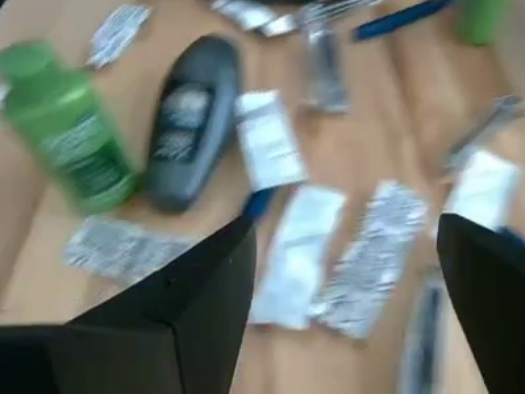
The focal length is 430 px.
longest extent of the green bottle at (51, 110)	3.7 inches
object width the green bottle at (51, 110)	1.4 inches
